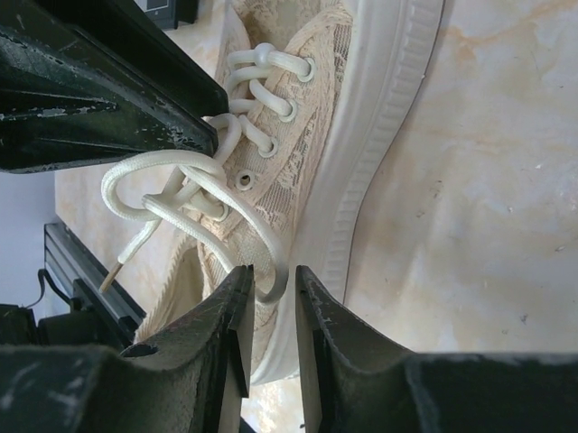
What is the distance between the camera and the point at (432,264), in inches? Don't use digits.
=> seven inches
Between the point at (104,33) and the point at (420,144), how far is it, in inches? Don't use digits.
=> five inches
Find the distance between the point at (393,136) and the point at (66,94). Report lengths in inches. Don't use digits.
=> five inches
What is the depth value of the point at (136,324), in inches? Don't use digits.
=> seventeen inches
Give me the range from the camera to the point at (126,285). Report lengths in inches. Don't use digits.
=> seventeen inches
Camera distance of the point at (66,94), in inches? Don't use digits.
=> five inches
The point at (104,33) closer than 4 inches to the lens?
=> no
